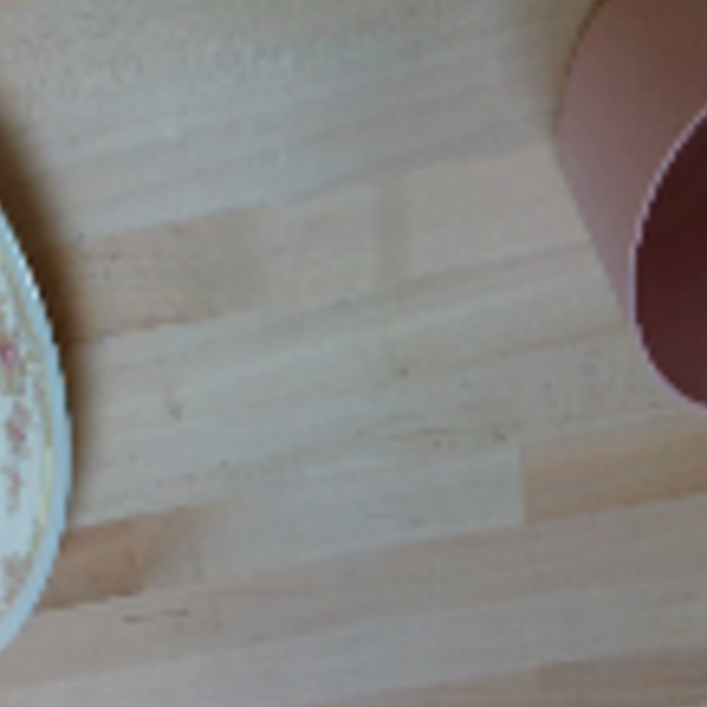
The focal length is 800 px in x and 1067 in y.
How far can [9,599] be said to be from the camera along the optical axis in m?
0.37

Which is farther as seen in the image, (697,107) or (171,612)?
(171,612)

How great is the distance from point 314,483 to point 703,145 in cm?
19.6

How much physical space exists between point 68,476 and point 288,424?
0.319 feet

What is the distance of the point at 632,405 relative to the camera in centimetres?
36.4

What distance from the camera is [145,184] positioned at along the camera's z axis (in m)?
0.32

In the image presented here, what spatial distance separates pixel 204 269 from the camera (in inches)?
13.27

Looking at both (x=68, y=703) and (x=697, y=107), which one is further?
(x=68, y=703)

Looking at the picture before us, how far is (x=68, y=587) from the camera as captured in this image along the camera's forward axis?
1.291ft

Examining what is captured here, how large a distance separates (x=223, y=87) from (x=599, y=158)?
0.465 feet

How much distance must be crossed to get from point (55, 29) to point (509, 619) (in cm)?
28.9

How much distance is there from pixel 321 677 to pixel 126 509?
121 mm

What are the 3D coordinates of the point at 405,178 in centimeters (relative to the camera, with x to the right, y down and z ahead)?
(2.1, -5.3, 32.7)

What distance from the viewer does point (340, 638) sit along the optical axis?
16.06 inches

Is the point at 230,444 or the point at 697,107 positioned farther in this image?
the point at 230,444

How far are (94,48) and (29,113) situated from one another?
34mm

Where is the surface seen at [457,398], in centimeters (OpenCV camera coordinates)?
(4.7, 1.5, 36.2)

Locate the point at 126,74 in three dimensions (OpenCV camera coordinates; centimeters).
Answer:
(-8.7, -8.0, 30.9)

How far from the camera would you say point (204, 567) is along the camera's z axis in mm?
391

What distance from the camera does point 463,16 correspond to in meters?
0.31

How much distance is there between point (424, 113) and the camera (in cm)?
32.0
